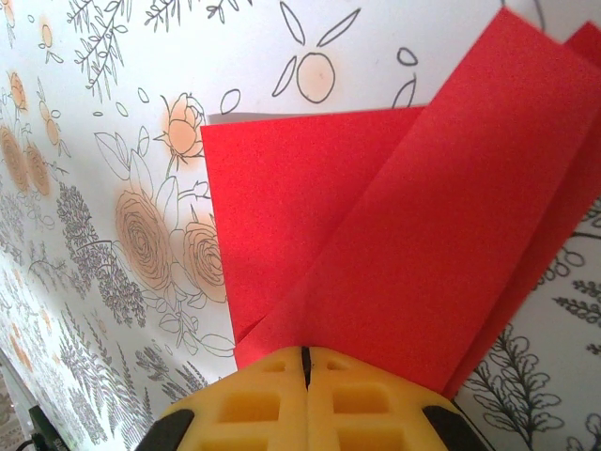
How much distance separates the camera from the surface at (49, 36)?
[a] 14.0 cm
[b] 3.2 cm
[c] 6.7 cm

a

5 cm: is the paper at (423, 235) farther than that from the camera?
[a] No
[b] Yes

b

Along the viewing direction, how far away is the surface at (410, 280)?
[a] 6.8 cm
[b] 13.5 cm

a

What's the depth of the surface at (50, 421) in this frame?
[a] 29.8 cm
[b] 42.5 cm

b

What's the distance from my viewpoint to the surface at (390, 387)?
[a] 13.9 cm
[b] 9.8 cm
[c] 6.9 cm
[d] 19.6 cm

c

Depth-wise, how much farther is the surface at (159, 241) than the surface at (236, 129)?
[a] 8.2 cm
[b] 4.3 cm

b

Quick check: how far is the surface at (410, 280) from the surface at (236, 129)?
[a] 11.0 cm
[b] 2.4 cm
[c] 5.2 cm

c

